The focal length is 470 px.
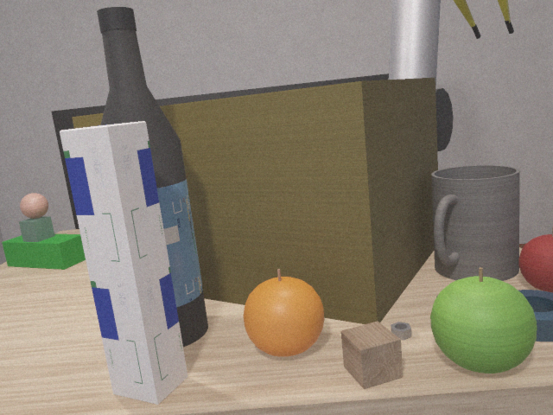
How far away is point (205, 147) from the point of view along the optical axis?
488 mm

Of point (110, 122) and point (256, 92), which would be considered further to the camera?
point (256, 92)

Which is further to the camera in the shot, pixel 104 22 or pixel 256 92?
pixel 256 92

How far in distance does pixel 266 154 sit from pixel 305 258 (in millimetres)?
108

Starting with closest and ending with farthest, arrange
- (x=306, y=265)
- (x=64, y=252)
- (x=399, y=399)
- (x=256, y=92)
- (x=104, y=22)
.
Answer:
(x=399, y=399) < (x=104, y=22) < (x=306, y=265) < (x=64, y=252) < (x=256, y=92)

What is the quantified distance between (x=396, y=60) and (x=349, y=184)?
1.304 feet

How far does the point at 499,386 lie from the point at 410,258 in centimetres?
20.5

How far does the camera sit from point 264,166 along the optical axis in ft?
1.49

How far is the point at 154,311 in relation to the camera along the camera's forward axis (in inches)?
13.69

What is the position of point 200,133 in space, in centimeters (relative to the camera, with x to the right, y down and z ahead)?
(-7.9, -7.6, 48.7)

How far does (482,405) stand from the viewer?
0.33 metres

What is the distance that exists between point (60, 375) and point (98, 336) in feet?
0.23

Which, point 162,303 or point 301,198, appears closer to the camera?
point 162,303

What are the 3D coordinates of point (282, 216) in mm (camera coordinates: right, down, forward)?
(6, 9, 459)

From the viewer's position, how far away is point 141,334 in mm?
341

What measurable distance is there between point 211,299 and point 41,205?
35.9 cm

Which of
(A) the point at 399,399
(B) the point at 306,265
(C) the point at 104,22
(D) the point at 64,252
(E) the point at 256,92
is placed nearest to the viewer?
(A) the point at 399,399

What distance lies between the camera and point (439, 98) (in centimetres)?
70.9

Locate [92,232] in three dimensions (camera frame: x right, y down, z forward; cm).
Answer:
(-13.2, 1.8, 33.7)

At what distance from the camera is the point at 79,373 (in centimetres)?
41.0

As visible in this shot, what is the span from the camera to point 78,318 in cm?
52.5

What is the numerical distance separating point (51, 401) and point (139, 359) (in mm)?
90

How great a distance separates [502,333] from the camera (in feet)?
1.04
